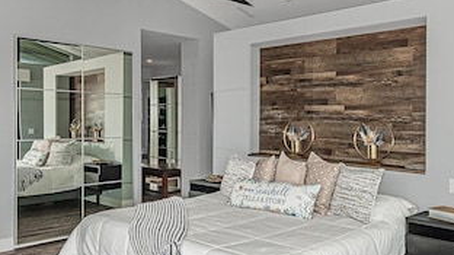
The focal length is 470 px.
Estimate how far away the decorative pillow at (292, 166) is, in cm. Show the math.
Opposite edges: (275, 169), (306, 169)
Real size: about 28.5 cm
Size in the image = 306 - 275 = 31 px
Depth = focal length * real size / size in the image = 470 * 28.5 / 31 = 432.1 cm
